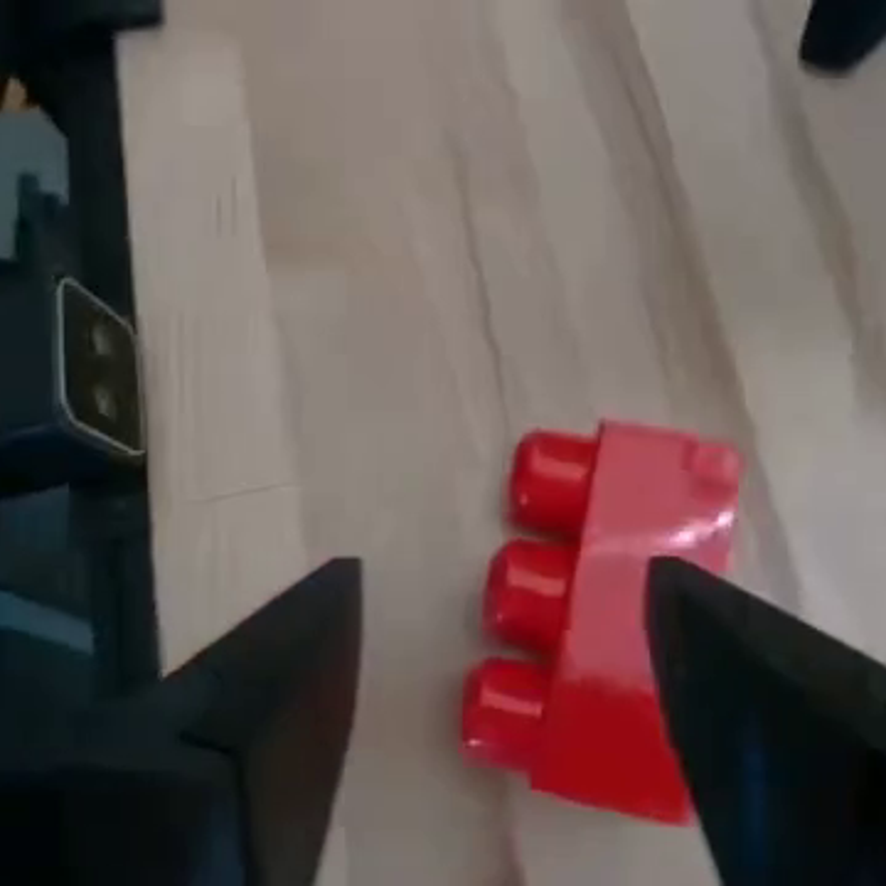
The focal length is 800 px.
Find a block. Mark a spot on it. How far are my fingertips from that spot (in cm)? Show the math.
Where the fingertips would meet: pixel (504, 581), depth ~ 10.9 cm
Block: pixel (606, 614), depth ~ 20.0 cm
Forward = object depth - fingertip depth = 20.0 - 10.9 = 9.1 cm
Right of the fingertips ~ 3.5 cm
Down from the fingertips ~ 2.4 cm
Total distance = sqrt(forward**2 + right**2 + down**2) = sqrt(9.1**2 + 3.5**2 + 2.4**2) = 10.0 cm
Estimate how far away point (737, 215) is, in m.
0.259
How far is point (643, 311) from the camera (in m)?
0.252
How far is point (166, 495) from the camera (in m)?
0.243
